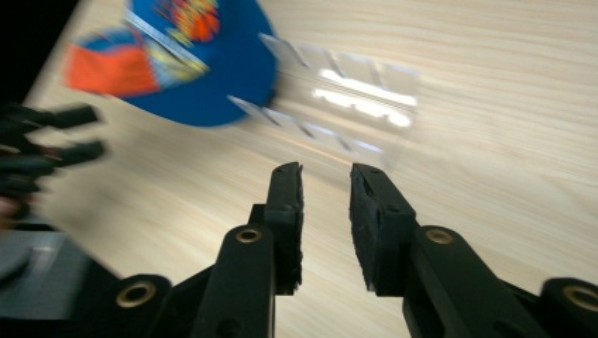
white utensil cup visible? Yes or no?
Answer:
No.
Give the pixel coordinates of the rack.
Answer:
x=353, y=90
